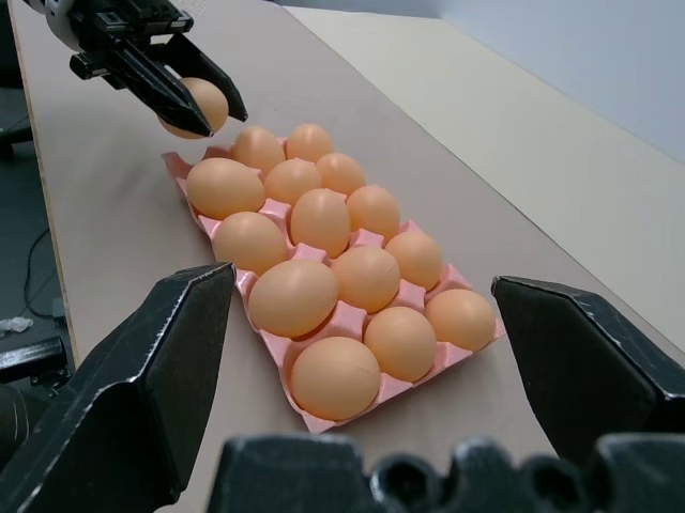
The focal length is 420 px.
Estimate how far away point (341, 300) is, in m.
0.23
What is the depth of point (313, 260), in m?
0.23
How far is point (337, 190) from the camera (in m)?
0.31
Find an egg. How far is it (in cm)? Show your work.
Pixel: (336, 373)
Edges: (290, 378), (379, 378)
Size in pixels = 379 - 290 = 89 px
True size ~ 4.2 cm
Depth = focal length * true size / size in pixels = 420 * 4.2 / 89 = 19.8 cm
